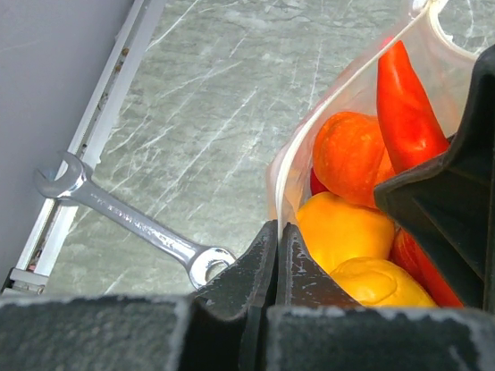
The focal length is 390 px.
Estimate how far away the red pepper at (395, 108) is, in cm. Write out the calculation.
Actual size: about 2.2 cm
Endpoints: (378, 117), (426, 94)
Apparent size = sqrt((426 - 378)^2 + (117 - 94)^2) = 53 px
Depth = focal length * actual size / apparent size = 390 * 2.2 / 53 = 16.2 cm
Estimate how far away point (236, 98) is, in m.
0.403
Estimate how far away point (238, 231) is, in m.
0.362
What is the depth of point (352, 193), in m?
0.213
